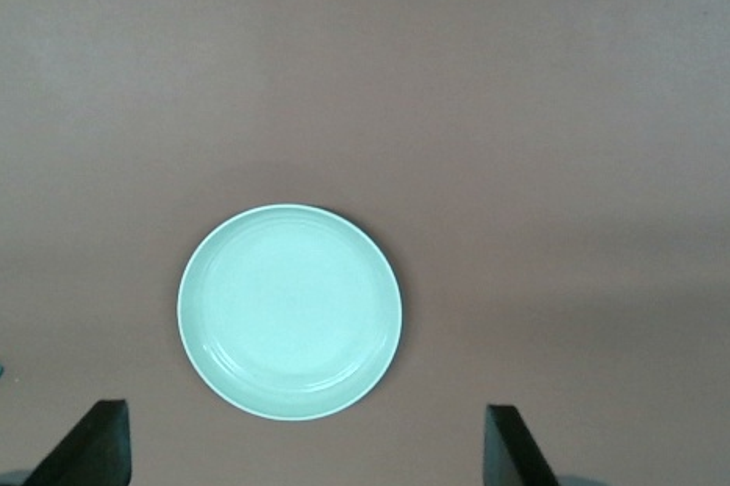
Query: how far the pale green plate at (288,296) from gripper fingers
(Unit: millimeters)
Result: 394 millimeters
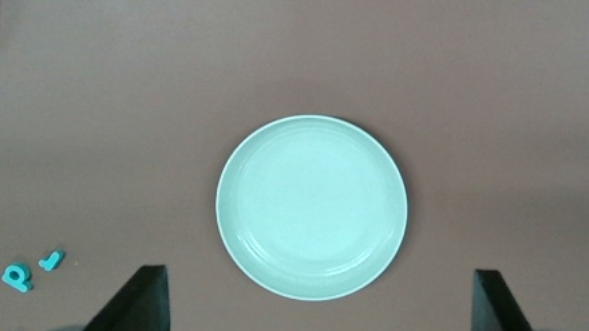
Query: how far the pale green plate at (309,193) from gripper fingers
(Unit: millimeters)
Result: 397 millimeters
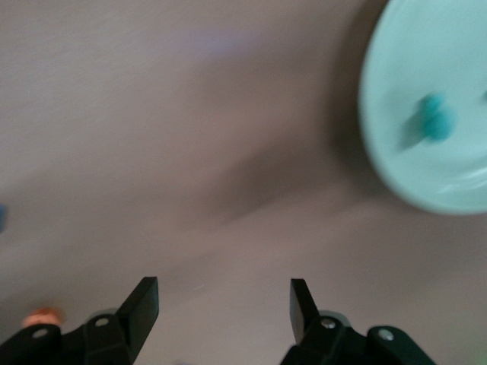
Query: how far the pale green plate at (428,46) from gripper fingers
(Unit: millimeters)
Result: 207 millimeters
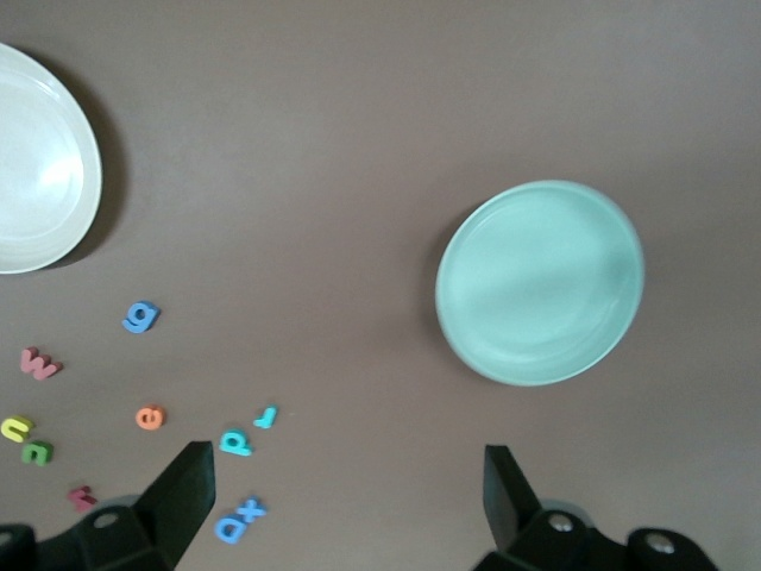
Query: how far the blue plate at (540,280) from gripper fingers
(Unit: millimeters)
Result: 344 millimeters
